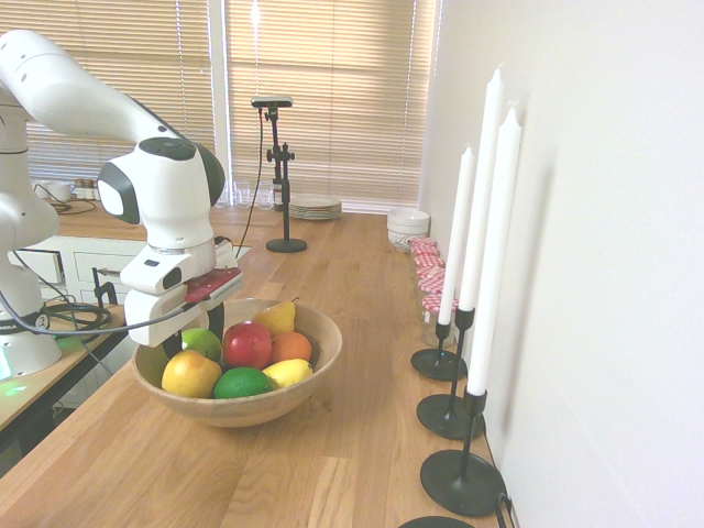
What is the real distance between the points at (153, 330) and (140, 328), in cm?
1.7
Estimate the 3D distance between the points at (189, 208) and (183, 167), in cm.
5.2
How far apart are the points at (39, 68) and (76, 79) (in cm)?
4.9
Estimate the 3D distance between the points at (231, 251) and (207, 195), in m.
0.13
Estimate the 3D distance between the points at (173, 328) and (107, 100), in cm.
37.9
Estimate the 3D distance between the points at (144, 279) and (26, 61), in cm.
41.0
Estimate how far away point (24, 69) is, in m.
0.64
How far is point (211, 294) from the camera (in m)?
0.67
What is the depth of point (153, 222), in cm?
55.8
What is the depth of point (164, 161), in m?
0.52
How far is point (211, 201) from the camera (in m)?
0.69
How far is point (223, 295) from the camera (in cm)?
70.7
